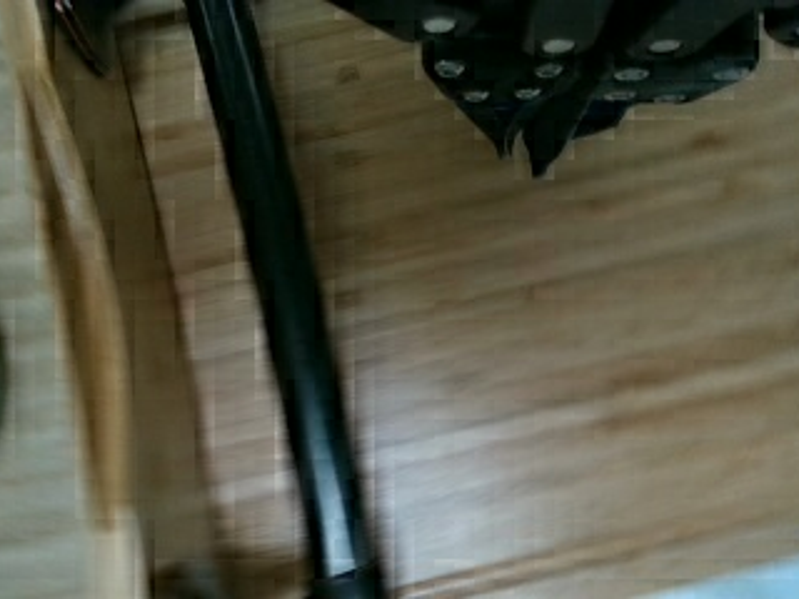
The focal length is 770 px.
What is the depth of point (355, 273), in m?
0.320
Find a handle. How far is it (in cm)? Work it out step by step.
Position in the image: (273, 288)
Endpoints: (260, 304), (321, 291)
Apparent span = √((321 − 260)² + (304 − 291)²) = 62 px
Actual span ≈ 2.0 cm
Depth = focal length × actual span ÷ apparent span = 770 × 2.0 ÷ 62 = 24.8 cm
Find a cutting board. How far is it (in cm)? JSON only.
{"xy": [607, 348], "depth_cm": 31.2}
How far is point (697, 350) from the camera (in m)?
0.311
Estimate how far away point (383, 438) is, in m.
0.308
